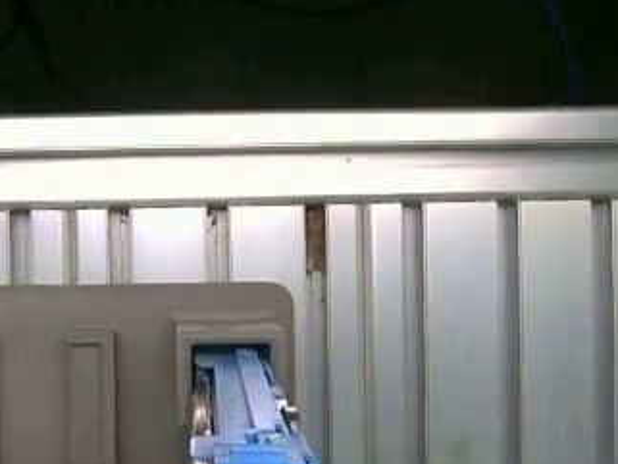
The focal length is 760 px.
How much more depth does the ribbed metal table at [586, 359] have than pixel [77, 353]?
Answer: around 0.051 metres
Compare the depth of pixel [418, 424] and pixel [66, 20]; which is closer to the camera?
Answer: pixel [418, 424]
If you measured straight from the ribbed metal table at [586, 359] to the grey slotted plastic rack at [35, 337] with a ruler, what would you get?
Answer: around 0.227 metres
